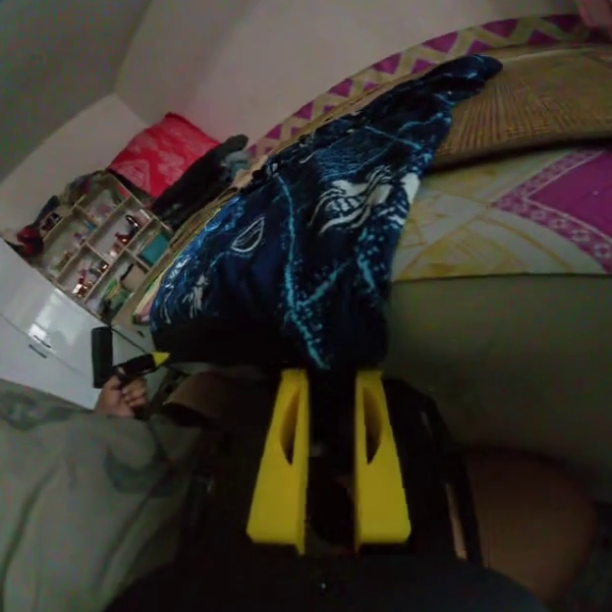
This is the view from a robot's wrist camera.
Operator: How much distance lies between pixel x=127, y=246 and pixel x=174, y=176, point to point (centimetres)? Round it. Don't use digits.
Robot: One hundred one centimetres.
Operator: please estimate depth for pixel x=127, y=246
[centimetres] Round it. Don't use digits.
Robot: Three hundred seventeen centimetres.
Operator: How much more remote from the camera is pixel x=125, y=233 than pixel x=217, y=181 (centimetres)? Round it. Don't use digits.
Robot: Two hundred twenty-two centimetres.
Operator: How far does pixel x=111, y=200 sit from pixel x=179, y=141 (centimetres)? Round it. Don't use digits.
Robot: One hundred thirteen centimetres.
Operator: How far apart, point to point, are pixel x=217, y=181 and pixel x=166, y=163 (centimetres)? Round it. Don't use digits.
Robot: Two hundred eighty-four centimetres.
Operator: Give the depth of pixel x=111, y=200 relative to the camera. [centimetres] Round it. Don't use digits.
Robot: Three hundred sixteen centimetres.
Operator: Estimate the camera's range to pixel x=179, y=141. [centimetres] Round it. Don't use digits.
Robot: Three hundred fifteen centimetres.
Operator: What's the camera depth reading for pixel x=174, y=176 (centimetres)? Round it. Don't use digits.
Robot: Three hundred ten centimetres.
